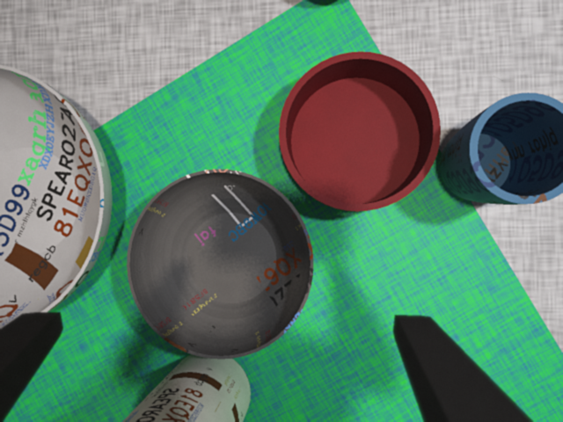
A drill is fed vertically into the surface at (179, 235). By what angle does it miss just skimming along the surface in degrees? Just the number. 50
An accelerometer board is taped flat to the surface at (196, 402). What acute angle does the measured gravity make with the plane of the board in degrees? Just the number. 0
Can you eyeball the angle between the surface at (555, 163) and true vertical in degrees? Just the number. 1
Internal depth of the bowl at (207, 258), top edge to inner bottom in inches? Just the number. 1.4
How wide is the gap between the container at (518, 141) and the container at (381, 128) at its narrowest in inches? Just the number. 0.3
